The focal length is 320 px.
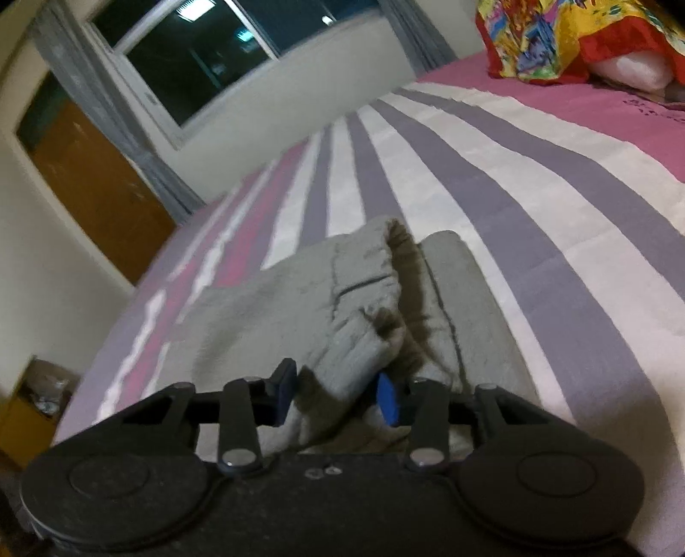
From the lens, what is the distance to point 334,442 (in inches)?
5.09

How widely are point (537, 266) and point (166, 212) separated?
234.1 cm

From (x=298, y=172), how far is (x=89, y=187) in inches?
85.14

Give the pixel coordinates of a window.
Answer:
[192, 56]

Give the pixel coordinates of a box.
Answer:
[38, 393]

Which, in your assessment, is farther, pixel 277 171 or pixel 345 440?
pixel 277 171

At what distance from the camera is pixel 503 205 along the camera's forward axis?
24.7 centimetres

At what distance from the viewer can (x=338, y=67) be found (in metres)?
1.563

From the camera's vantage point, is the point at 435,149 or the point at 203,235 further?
the point at 203,235

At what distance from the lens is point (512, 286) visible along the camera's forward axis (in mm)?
188

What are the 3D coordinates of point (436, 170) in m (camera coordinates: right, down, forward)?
(0.122, -0.147, 0.359)

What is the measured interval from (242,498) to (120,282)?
2974 millimetres

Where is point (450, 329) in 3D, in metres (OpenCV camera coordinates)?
(0.060, 0.021, 0.161)

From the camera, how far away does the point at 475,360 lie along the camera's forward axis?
141mm

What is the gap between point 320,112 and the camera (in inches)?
67.88

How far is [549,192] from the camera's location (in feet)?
0.732

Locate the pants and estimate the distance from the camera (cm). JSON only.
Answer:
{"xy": [355, 342], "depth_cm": 13.7}

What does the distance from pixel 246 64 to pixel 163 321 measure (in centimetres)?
180.7

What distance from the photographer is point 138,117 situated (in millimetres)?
1599

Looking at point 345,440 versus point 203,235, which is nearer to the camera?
point 345,440
